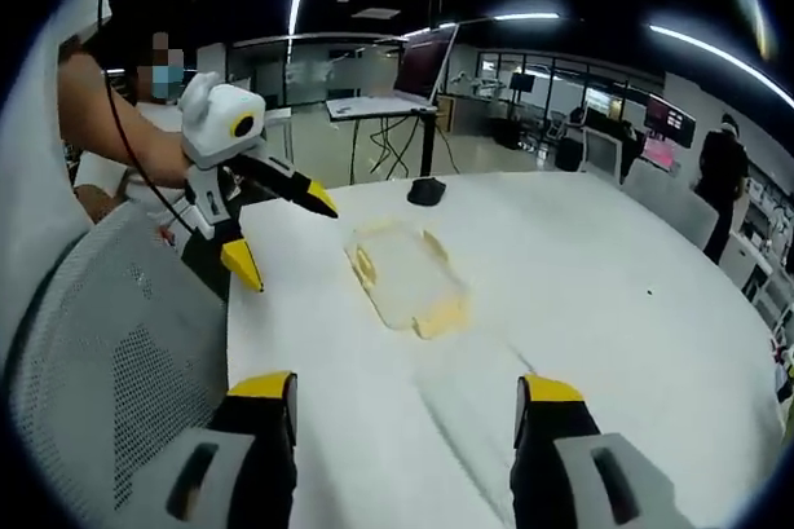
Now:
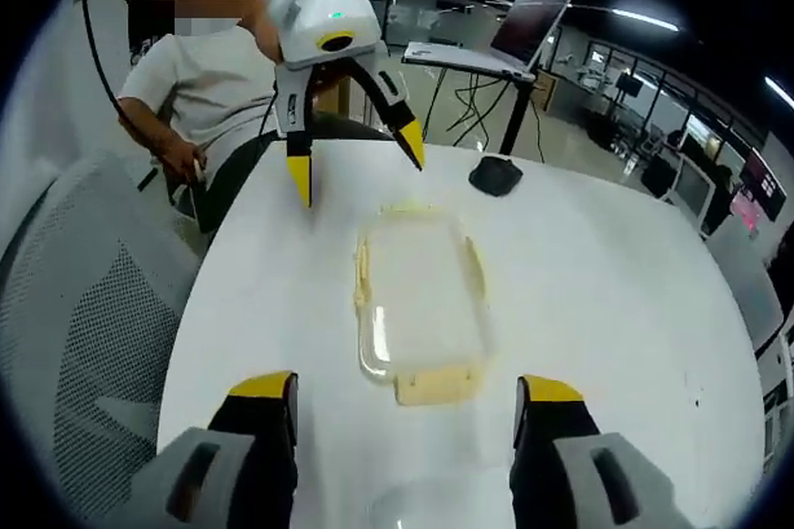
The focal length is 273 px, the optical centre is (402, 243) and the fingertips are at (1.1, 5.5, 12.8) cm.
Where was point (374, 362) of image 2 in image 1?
[392, 318]
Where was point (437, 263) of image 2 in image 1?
[408, 253]
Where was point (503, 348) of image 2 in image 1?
[475, 288]
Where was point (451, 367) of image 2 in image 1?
[447, 305]
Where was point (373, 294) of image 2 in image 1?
[372, 281]
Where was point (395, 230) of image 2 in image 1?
[371, 240]
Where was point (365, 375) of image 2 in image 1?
[389, 327]
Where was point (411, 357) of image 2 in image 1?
[416, 308]
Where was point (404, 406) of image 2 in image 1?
[425, 339]
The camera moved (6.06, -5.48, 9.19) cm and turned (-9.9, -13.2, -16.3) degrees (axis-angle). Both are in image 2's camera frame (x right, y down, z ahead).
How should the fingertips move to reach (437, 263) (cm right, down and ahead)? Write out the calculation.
Match in image 1: (408, 253)
Lens distortion: small
Without the rotation = (408, 253) rotated by (9.9, 13.2, 16.3) degrees = (476, 216)
Shift in y = 216 - 263 = -47 px
Pixels from centre = 216 - 243 = -27 px
Depth = (focal length × move down - pixels from centre × move ahead) / shift = (273 × (-5.48) - (-27) × 9.19) / (-47) = (-1496.04 - (-248.13)) / (-47) = -1247.91 / (-47) = 26.6 cm
Right of the camera = (x - centre x) × depth / focal length = (437 - 402) × 26.6 / 273 = 3.4 cm
Down from the camera = (y - centre y) × depth / focal length = (263 - 243) × 26.6 / 273 = 1.9 cm
Offset = (right, down, depth) - fingertips = (3.4, 1.9, 26.6) - (1.1, 5.5, 12.8) = (2.3, -3.6, 13.8) cm
Between the fingers? no
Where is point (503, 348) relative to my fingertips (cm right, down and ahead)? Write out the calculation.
Match in image 1: (475, 288)
Lens distortion: too large to triangulate
Depth ≈ 20.7 cm
Right of the camera ≈ 8.5 cm
Down from the camera ≈ 8.8 cm
Offset = (right, down, depth) - fingertips = (8.5, 8.8, 20.7) - (1.1, 5.5, 12.8) = (7.4, 3.3, 7.9) cm
Between the fingers? no
